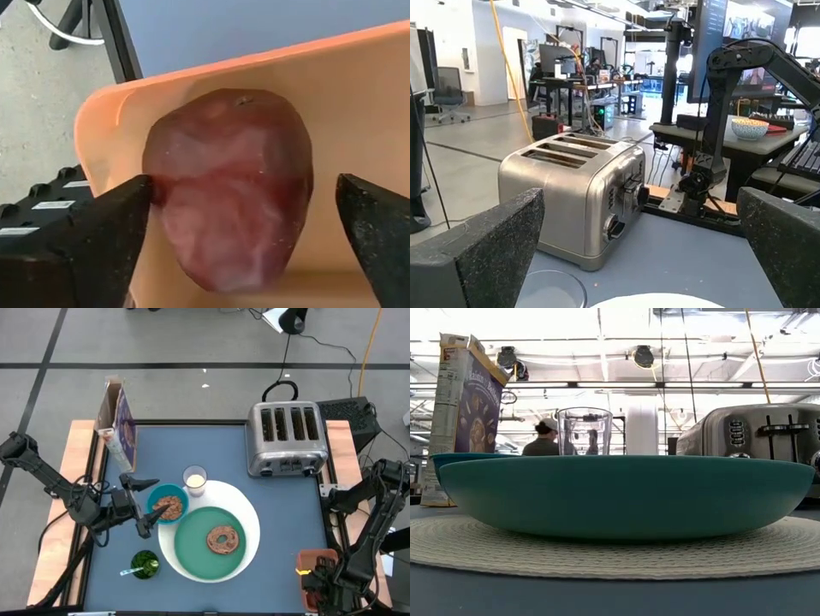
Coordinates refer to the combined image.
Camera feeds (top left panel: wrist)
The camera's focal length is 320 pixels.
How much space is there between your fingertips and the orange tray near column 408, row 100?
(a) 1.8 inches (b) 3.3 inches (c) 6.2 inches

b

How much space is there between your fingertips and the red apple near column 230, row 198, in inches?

0.7 inches.

